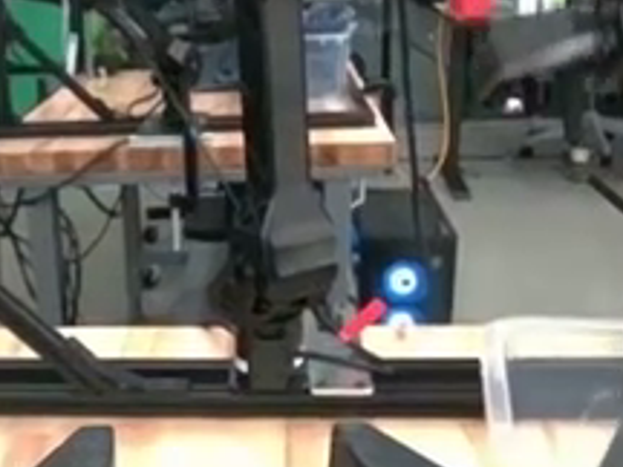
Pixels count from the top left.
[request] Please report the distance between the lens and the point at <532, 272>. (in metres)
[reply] 3.581 m
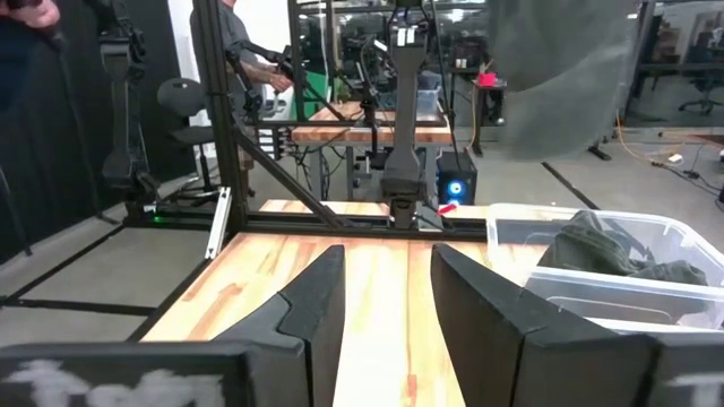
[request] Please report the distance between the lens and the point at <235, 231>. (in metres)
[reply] 0.806 m
